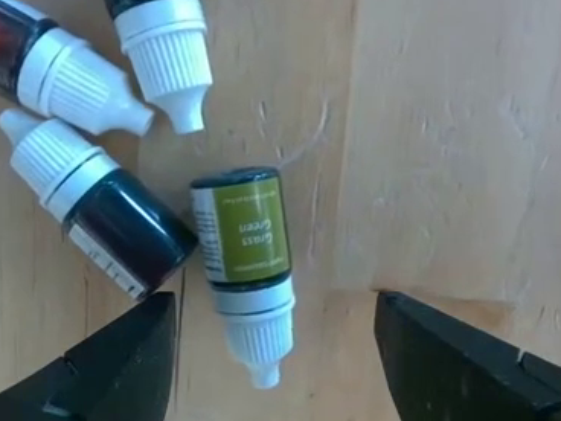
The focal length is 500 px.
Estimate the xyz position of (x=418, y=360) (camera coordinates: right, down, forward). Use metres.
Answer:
(0.025, 0.027, 0.090)

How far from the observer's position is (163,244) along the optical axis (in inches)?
4.01

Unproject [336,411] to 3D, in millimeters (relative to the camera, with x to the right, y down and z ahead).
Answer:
(14, 50, 122)

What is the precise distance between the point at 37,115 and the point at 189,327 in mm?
59

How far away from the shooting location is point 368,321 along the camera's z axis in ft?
0.390

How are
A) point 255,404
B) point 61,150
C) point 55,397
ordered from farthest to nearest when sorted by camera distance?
1. point 255,404
2. point 61,150
3. point 55,397

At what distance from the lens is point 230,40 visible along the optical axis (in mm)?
109

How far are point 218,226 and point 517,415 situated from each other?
5.9cm

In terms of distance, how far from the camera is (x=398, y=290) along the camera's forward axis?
0.118 m

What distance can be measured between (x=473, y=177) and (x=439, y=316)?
0.036m

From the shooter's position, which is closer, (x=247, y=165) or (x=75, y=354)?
(x=75, y=354)

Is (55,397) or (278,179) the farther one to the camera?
(278,179)

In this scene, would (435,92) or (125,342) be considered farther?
(435,92)

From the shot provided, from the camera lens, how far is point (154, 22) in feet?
0.307

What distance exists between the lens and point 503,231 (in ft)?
0.381

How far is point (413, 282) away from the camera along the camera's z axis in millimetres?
118

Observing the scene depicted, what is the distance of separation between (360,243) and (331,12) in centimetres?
5.1

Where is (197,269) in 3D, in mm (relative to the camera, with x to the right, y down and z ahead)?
(-20, 14, 116)

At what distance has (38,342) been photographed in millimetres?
118

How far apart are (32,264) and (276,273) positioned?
0.061 meters

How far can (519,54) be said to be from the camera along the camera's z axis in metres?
0.111

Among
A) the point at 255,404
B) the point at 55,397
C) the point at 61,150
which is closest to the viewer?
the point at 55,397

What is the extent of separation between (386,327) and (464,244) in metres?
0.028
